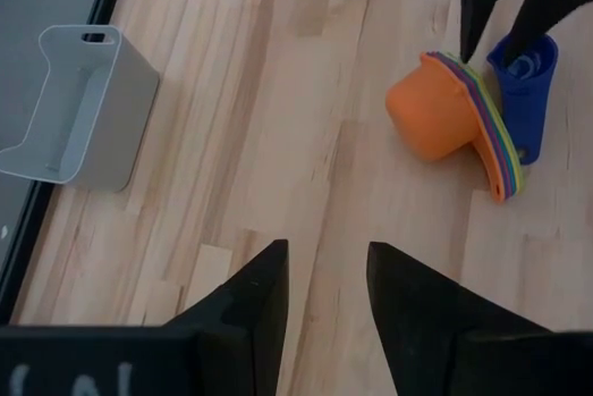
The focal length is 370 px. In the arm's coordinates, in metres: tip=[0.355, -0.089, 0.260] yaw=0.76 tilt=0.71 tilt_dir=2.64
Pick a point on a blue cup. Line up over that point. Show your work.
Blue cup: pixel (523, 90)
Going straight down, the gripper lands at: (379, 298)
Gap right in the image ≈ 0.146 m
Gap up in the image ≈ 0.181 m
Image right, in the arm's axes = (cos(yaw), sin(yaw)) = (cos(0.76), sin(0.76)) = (0.725, 0.689)
Image up, in the arm's axes = (-sin(yaw), cos(yaw)) = (-0.689, 0.725)
Move = gap right * image right + gap up * image up = 0.146 * (0.725, 0.689) + 0.181 * (-0.689, 0.725) = (-0.019, 0.232) m
Goal = tip + move = (0.355, -0.089) + (-0.019, 0.232) = (0.336, 0.143) m
Distance to move = sqrt((-0.019)^2 + 0.232^2) = 0.233 m
Lined up before moving (within 0.02 m)? 0.233 >= 0.02, so no
